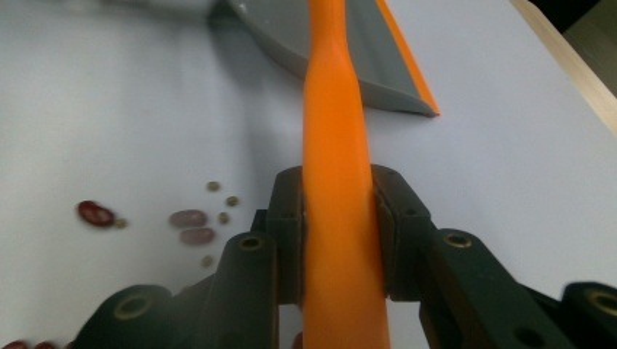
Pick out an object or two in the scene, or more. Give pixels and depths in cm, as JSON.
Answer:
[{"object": "brush handle", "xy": [335, 146], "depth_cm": 9.2}]

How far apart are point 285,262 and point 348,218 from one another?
2.0 centimetres

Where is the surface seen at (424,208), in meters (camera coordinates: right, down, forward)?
(0.028, 0.009, 0.077)

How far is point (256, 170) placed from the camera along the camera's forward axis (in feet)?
0.55

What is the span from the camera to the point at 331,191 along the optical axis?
8.7 cm

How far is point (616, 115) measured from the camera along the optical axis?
1.045 ft

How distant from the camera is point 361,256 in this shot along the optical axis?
3.12 inches

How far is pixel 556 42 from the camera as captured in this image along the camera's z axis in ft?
1.25

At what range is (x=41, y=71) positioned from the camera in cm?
16.8

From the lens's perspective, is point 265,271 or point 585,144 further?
point 585,144

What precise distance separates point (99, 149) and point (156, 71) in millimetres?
60

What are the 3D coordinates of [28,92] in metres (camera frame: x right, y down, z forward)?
(-0.142, -0.042, 0.160)

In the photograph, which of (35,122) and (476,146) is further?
(476,146)

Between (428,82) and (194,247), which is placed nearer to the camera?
(194,247)

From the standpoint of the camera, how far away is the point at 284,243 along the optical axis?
7.5cm

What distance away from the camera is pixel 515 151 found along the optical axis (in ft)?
0.74

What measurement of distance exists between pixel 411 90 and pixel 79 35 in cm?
21.3

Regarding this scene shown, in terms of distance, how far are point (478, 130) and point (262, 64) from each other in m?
0.16
